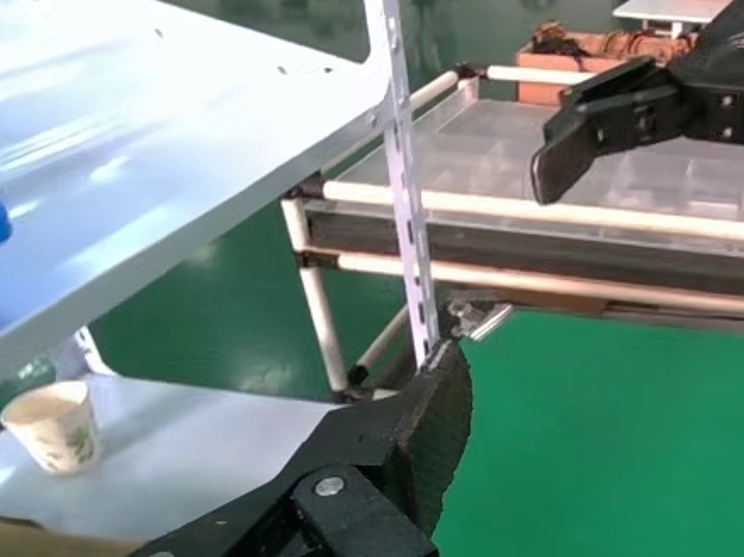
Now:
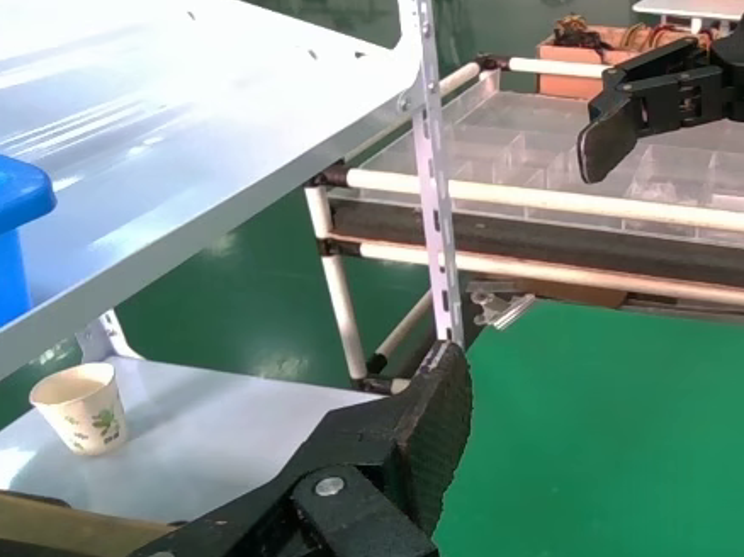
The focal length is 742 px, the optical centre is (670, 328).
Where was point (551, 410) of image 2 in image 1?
[528, 420]
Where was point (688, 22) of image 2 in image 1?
[669, 26]
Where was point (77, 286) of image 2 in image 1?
[41, 310]
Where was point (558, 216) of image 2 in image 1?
[535, 225]
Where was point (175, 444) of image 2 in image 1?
[152, 461]
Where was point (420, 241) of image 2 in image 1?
[396, 253]
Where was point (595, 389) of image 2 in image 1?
[572, 399]
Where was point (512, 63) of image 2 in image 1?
[490, 71]
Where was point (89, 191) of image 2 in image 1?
[53, 213]
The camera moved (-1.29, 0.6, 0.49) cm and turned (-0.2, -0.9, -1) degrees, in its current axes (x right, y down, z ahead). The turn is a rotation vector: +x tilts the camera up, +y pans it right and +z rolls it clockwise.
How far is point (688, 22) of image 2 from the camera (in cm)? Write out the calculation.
In image 1: (669, 26)
Lens distortion: small
Without the rotation = (669, 26) rotated by (0.2, 0.9, 1) degrees = (686, 23)
Disparity in x = 686 - 688 = -2 px, too small to triangulate
Depth by eye ≈ 350.5 cm
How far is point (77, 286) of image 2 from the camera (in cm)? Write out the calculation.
In image 1: (41, 310)
Lens distortion: too large to triangulate
Depth by eye ≈ 33.3 cm
